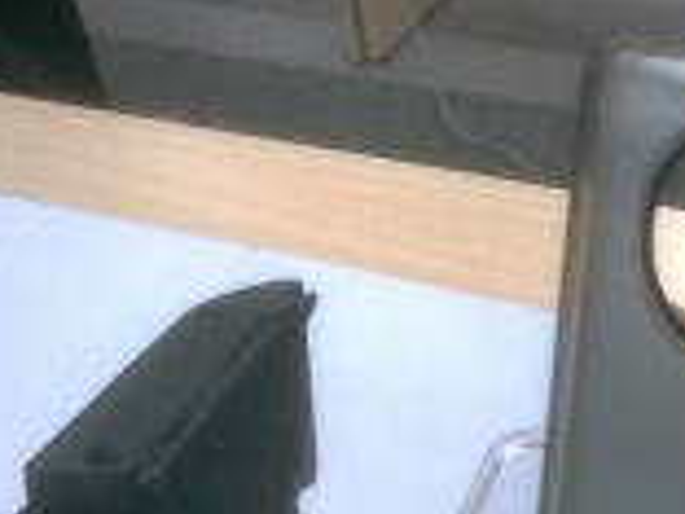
> Which one is closer to the lens, the spot at (182, 59) or the spot at (674, 116), in this image?
The closer one is the spot at (674, 116).
> Which one is closer to the lens, the spot at (204, 59) or the spot at (397, 437), in this image?
The closer one is the spot at (397, 437).
> Which one is closer to the lens, the spot at (634, 481) or the spot at (15, 437), in this image?
The closer one is the spot at (634, 481).
> Checking: how far is the spot at (594, 467) from my camera right now?
I'd say 18.4 cm.
> Distance from the spot at (182, 59) to the spot at (594, 467)?
Looks like 193.7 cm.
